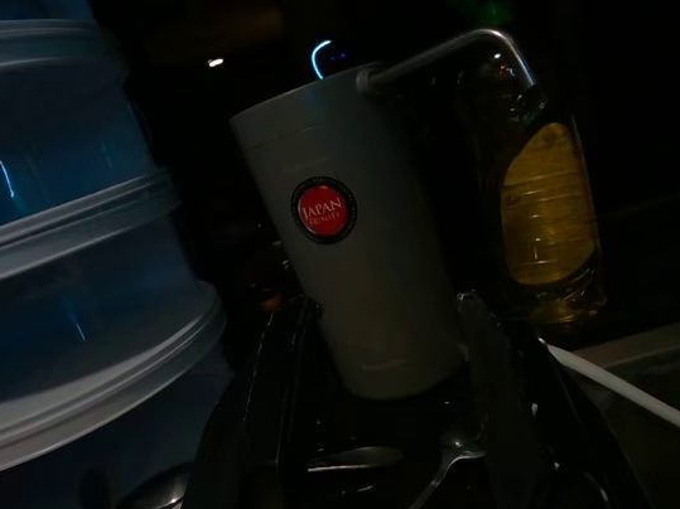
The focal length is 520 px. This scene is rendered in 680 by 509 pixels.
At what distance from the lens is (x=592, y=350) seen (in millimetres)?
405

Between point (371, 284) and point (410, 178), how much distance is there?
3.18 inches

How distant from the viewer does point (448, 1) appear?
1.207 feet

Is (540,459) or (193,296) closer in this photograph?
(540,459)

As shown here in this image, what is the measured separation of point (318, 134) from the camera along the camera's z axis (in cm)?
33.8

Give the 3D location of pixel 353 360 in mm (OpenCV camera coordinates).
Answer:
(11, 81, 396)

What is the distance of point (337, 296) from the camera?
1.235ft

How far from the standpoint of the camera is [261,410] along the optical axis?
0.073m

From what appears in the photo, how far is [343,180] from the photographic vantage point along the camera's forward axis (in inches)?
13.61

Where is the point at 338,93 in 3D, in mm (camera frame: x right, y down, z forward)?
(0, -105, 331)

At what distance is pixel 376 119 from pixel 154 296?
25.5cm

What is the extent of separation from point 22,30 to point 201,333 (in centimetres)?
20.7

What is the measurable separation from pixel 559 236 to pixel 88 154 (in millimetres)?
391

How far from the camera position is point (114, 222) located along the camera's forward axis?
30.9cm

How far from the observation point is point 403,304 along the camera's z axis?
37.5cm

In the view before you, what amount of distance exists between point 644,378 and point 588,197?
14.4 cm

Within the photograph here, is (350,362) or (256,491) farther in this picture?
(350,362)

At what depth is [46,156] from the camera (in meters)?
0.407

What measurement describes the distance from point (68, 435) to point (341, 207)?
0.699 ft

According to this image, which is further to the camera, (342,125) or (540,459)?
(342,125)

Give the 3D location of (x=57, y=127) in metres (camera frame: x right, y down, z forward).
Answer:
(-0.221, -0.099, 0.398)
